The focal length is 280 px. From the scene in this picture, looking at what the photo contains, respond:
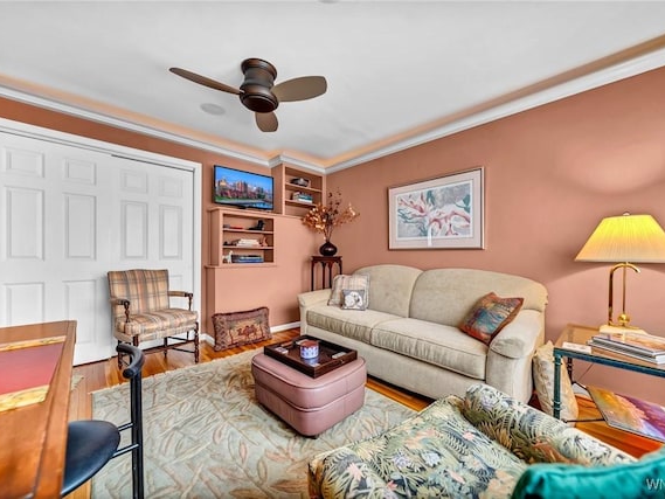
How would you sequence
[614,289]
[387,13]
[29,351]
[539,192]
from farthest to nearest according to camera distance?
[539,192]
[614,289]
[387,13]
[29,351]

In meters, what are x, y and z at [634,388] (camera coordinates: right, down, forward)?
(2.15, 0.99, 1.89)

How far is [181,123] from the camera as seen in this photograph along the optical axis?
312 cm

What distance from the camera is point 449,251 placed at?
293 centimetres

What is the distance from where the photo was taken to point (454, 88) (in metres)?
2.33

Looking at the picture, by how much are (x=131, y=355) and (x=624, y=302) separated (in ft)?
9.15

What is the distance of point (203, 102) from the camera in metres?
2.64

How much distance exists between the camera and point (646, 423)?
1.43 m

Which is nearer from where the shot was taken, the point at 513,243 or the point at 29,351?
the point at 29,351

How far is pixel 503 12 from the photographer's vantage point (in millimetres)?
1575

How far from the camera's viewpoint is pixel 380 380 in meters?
2.43

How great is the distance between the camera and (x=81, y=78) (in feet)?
7.68

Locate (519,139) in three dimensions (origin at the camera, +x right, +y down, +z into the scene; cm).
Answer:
(168, -98, 241)

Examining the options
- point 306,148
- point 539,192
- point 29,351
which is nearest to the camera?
point 29,351

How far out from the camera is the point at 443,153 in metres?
2.97

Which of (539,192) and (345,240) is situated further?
(345,240)

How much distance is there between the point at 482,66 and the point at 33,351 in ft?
10.0

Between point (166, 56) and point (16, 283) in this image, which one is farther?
point (16, 283)

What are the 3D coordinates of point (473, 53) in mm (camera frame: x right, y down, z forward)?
(995, -1377, 1901)

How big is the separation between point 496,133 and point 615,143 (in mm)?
866

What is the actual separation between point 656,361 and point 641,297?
841mm

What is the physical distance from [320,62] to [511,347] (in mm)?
2329

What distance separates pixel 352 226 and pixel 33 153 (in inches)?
131
